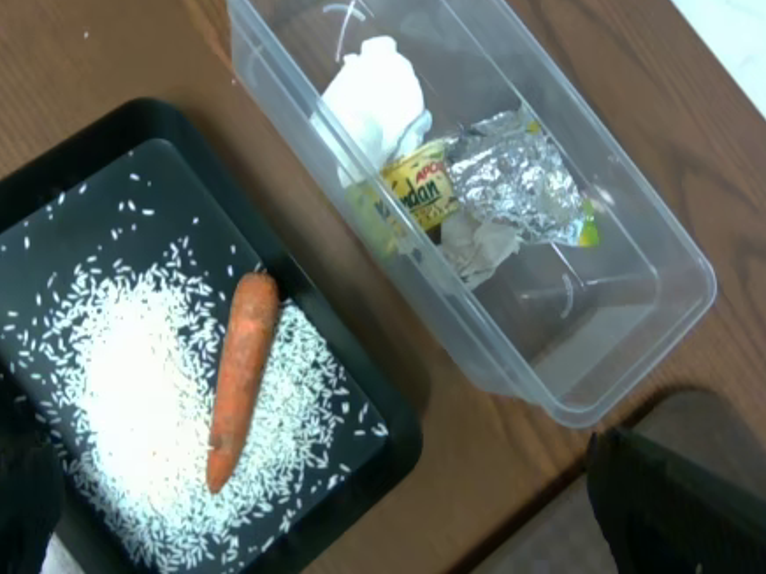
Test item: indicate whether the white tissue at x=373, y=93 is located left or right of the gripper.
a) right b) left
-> a) right
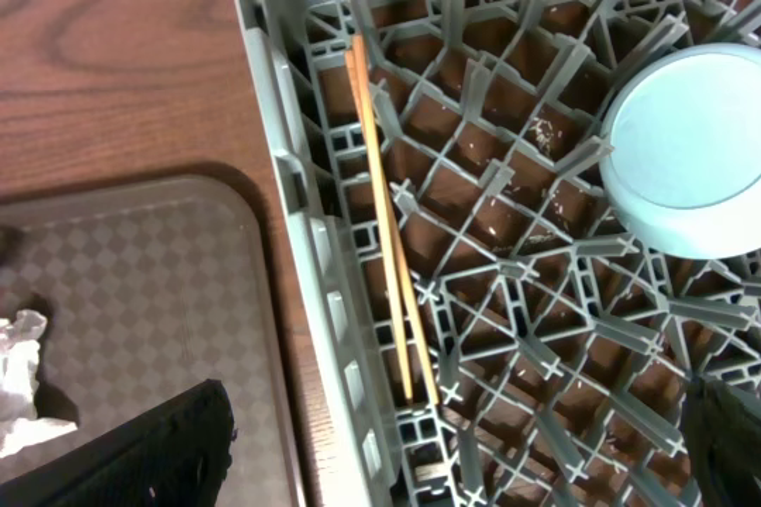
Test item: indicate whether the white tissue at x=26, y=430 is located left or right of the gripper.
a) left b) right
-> a) left
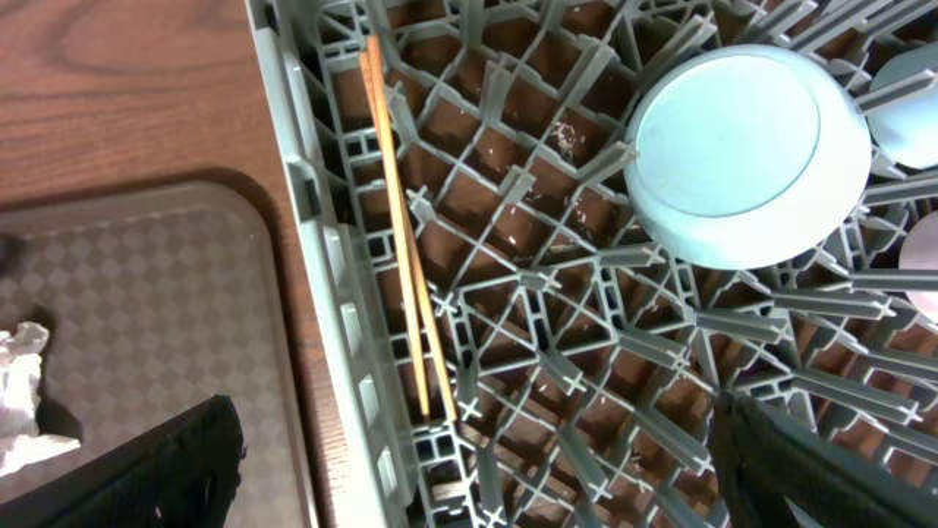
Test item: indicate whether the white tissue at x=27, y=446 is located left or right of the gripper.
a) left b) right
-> a) left
